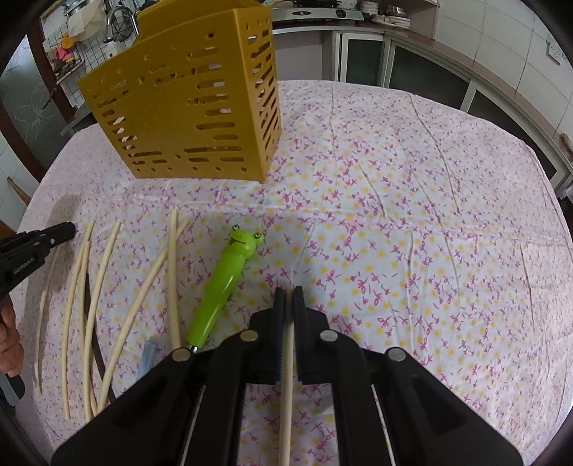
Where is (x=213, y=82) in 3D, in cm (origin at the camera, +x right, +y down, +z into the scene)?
(-4.3, -8.9, 10.1)

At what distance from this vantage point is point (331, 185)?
0.166 m

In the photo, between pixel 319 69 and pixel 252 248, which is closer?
pixel 252 248

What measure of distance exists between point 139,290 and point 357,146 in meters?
0.219

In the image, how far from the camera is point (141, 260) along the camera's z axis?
0.143m

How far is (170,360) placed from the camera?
57 mm

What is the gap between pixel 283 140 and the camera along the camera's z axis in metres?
0.195

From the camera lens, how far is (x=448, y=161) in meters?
0.173

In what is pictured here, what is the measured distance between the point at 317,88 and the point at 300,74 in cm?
83.6

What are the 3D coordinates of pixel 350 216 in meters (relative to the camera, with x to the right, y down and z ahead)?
(0.045, -0.013, 0.152)

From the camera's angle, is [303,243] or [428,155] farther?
[428,155]

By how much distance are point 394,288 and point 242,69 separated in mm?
156

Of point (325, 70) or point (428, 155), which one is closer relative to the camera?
point (428, 155)

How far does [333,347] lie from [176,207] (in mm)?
157

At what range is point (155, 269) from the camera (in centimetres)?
13.8

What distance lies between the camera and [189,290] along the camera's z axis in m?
0.132

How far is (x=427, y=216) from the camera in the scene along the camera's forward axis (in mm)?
146

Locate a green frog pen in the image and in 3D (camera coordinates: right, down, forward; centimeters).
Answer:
[224,283], at (-3.7, 2.8, 12.5)

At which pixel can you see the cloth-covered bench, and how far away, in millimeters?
(412, 179), 164 millimeters
